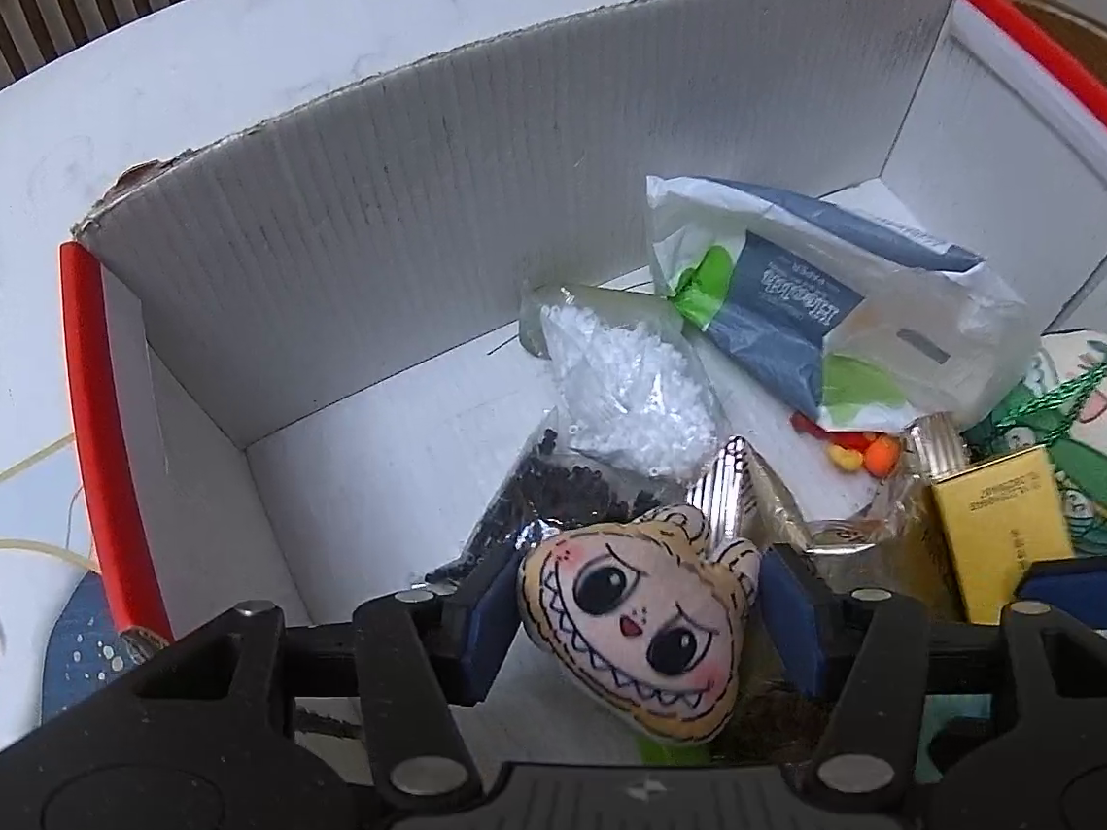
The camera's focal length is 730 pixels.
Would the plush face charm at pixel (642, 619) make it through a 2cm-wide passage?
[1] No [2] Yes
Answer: 1
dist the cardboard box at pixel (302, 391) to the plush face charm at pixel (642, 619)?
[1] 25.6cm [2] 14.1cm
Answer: 2
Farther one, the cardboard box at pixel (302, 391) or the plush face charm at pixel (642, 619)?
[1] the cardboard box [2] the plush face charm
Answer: 1
